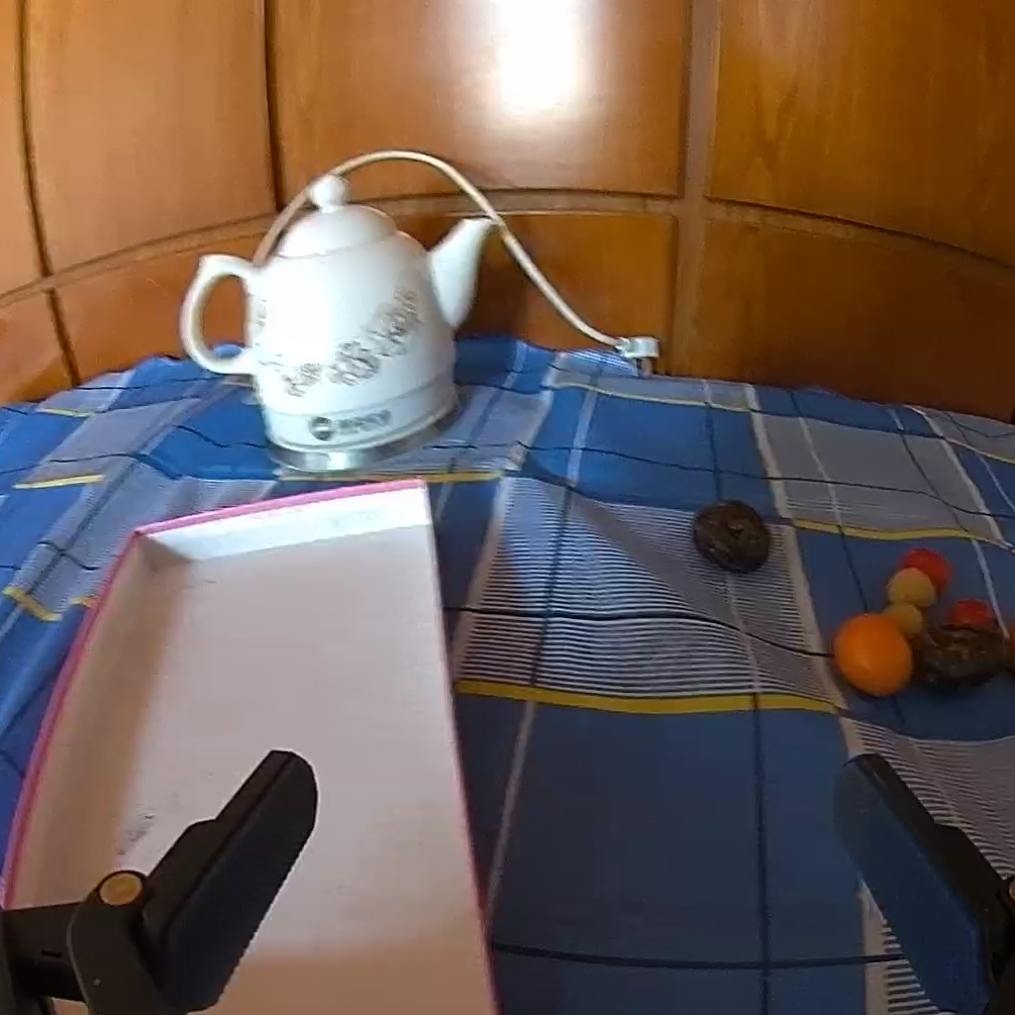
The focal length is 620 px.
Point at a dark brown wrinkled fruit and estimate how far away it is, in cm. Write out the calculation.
Location: (727, 532)
Edges: (693, 536), (769, 536)
Span in the image = 769 - 693 = 76 px
Actual span ≈ 4.1 cm
Distance from the camera = focal length * actual span / span in the image = 620 * 4.1 / 76 = 33.4 cm
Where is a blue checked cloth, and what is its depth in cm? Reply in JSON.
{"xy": [705, 980], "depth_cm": 16.4}
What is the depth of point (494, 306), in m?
0.532
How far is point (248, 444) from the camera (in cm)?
43.1
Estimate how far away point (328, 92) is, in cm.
39.6
